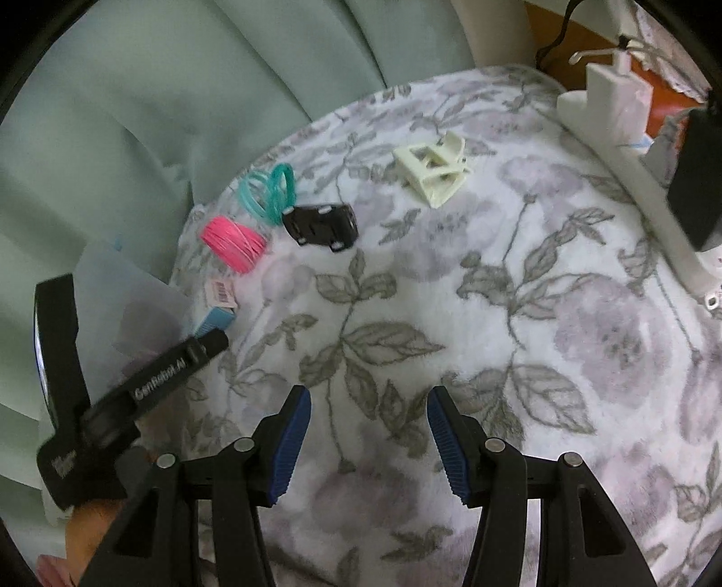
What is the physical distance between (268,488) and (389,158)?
25.2 cm

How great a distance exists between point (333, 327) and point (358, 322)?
18 mm

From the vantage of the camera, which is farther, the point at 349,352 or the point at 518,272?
the point at 349,352

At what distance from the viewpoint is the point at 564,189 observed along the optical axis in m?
0.131

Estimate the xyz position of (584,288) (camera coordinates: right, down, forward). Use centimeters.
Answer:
(11.2, -1.5, 11.0)

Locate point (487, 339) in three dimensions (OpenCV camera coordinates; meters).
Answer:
(0.060, 0.011, 0.128)

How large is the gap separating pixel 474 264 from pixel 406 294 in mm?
43

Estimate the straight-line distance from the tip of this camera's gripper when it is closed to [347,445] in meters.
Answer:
0.038

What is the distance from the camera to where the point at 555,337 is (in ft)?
0.363

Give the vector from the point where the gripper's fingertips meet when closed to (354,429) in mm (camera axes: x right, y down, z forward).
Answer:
(-7, 25, 15)

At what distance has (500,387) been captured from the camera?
116 millimetres

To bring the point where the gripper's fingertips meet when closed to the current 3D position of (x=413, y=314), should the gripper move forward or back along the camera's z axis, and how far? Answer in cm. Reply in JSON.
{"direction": "forward", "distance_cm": 2.4}

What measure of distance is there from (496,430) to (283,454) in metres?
0.092

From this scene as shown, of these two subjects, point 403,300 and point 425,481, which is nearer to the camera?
point 425,481

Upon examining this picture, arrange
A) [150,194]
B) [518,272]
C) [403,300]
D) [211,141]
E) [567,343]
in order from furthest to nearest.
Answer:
[150,194]
[211,141]
[403,300]
[518,272]
[567,343]

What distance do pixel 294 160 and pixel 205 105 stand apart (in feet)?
0.543

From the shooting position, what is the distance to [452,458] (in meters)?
0.080

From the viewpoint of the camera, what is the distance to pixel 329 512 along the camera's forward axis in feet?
0.422

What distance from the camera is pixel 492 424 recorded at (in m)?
0.112

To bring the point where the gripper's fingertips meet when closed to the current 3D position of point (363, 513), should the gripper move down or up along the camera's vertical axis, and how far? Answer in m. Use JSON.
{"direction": "down", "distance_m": 0.067}

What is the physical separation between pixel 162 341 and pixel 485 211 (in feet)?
1.050

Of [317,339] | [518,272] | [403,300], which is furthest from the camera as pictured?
[317,339]

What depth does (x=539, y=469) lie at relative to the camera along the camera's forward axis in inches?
2.54

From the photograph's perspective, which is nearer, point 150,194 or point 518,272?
point 518,272

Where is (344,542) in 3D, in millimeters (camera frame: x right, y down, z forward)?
(-12, 124, 116)

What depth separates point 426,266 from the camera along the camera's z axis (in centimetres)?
16.1

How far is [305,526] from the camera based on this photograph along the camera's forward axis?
130 millimetres
